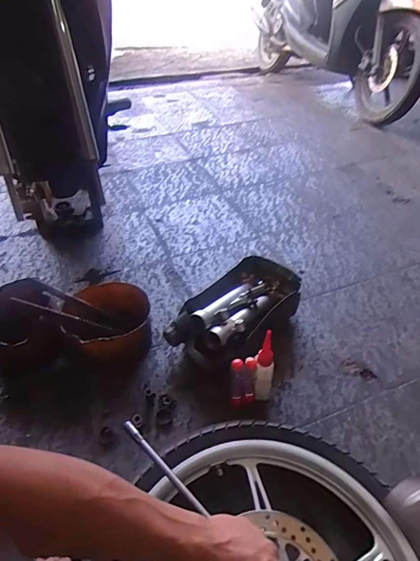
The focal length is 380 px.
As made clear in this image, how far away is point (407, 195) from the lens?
1361 mm

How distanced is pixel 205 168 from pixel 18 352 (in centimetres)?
101.0

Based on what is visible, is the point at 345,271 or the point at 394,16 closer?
the point at 345,271

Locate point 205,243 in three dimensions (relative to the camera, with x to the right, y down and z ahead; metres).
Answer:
(-0.014, -0.114, 1.170)

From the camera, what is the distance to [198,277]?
106.1 cm

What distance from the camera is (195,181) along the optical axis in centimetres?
144.0

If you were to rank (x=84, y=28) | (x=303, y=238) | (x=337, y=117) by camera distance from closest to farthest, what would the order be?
1. (x=84, y=28)
2. (x=303, y=238)
3. (x=337, y=117)

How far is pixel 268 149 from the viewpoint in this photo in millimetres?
1628

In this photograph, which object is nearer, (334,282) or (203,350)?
(203,350)

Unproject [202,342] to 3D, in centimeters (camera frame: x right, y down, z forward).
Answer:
(-1.5, 12.9, 78.5)

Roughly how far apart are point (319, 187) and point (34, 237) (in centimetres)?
99.4

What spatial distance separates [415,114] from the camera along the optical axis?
74.28 inches

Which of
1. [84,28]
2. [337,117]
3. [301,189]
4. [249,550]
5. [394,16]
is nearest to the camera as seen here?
[249,550]

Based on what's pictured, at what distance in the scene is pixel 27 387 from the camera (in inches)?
31.78

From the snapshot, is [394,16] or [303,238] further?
[394,16]

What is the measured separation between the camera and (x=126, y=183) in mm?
1430

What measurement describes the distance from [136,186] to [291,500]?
1133 millimetres

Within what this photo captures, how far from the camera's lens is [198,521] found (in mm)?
420

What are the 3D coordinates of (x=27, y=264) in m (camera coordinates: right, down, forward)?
(-0.525, -0.046, 1.097)

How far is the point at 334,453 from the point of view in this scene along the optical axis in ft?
2.108

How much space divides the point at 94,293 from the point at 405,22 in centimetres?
166.6

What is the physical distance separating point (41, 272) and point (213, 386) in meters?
0.612

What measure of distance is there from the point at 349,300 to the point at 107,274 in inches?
25.97
